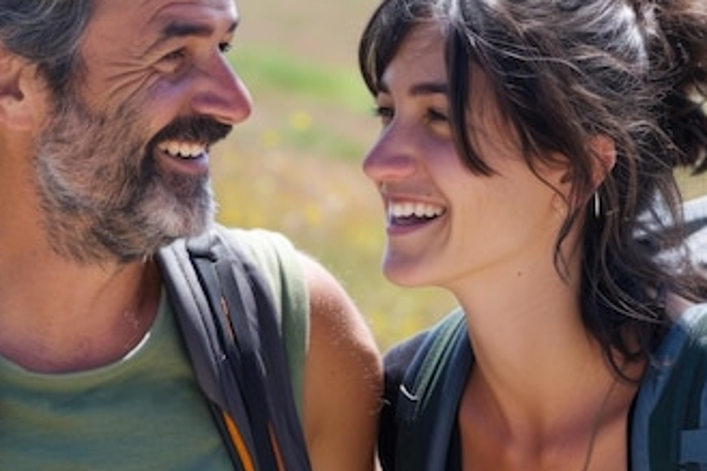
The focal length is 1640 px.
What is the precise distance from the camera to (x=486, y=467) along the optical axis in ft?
9.66

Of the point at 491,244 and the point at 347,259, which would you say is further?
the point at 347,259

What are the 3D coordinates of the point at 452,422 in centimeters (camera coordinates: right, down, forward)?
(18, 34, 299)

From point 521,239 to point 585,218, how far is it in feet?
0.62

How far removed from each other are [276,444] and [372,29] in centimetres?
80

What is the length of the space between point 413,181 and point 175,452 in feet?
2.05

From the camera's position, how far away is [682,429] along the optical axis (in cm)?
261

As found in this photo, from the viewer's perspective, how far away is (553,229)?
2.98 m

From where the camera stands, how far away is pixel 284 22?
40596mm

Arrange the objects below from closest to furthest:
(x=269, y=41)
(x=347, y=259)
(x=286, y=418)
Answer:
(x=286, y=418) → (x=347, y=259) → (x=269, y=41)

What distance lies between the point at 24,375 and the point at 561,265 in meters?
0.98

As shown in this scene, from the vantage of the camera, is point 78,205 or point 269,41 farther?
point 269,41

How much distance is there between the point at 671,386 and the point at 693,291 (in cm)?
27

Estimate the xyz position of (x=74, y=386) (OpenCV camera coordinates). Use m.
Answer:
(-0.47, 0.25, 2.73)

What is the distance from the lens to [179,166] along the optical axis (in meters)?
2.84

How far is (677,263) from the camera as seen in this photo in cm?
293

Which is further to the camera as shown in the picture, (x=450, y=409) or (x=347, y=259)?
(x=347, y=259)

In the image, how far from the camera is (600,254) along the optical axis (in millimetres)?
2974

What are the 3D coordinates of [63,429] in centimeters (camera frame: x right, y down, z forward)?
(-48, 32, 270)

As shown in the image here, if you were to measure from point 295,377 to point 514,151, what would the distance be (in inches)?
21.7

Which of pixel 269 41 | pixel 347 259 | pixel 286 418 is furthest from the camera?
pixel 269 41

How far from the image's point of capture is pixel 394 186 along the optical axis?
2890mm

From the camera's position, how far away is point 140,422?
273 centimetres
